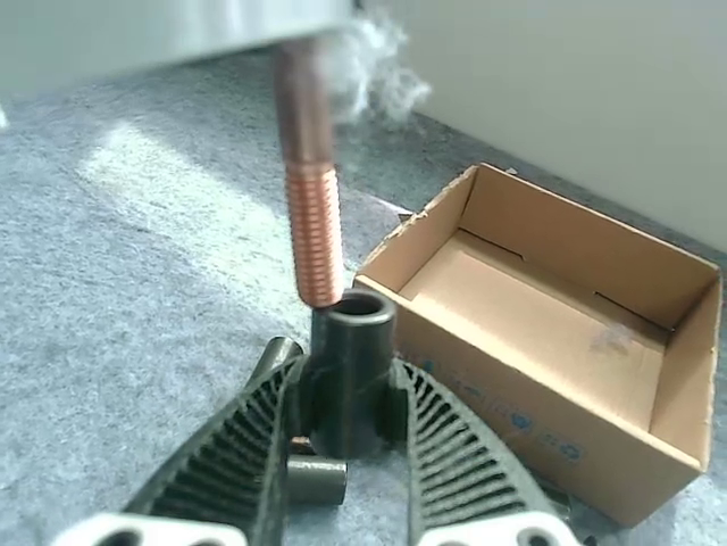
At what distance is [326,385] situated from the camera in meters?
0.106

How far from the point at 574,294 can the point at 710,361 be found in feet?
0.329

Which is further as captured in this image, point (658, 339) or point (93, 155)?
point (93, 155)

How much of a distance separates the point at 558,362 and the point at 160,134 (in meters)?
0.324

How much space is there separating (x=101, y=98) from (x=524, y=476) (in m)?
0.449

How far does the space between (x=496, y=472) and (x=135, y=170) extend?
1.110 ft

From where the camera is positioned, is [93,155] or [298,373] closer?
[298,373]

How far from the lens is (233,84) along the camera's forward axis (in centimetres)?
48.0

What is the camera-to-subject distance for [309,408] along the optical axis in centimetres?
11.0

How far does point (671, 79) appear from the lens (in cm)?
37.2

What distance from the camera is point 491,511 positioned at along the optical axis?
78 mm

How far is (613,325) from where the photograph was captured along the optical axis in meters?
0.312

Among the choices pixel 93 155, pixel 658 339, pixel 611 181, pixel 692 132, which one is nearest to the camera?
pixel 658 339

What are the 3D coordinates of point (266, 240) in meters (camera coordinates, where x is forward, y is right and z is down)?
(0.318, -0.068, -0.021)

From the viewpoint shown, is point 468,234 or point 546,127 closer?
point 468,234

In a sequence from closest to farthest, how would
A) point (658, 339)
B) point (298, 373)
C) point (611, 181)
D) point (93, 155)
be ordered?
1. point (298, 373)
2. point (658, 339)
3. point (93, 155)
4. point (611, 181)

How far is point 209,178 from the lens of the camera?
0.359 metres

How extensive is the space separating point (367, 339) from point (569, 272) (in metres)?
0.264

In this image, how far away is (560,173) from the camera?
0.455 m

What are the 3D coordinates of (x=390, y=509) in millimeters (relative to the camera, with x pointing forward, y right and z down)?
(207, 5, 95)

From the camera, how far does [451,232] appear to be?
34.7cm

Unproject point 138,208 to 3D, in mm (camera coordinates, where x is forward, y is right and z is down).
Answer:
(320, -148, -40)

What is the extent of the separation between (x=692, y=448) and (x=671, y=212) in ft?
0.885
